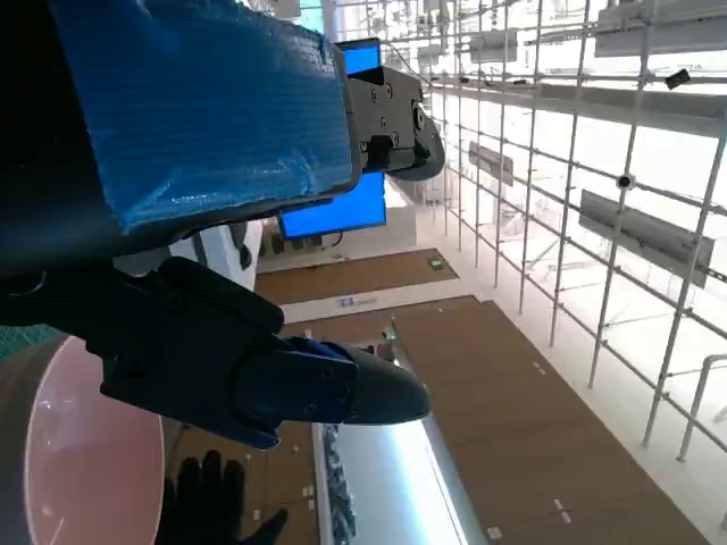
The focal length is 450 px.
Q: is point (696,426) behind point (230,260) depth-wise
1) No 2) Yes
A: 2
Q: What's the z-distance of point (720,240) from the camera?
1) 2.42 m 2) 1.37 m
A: 1
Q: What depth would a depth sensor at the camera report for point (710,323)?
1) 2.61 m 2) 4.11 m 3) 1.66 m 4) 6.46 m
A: 1
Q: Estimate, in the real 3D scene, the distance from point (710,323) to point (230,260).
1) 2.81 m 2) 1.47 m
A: 1
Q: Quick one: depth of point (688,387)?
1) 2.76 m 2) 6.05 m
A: 1
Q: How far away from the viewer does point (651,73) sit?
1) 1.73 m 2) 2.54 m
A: 2
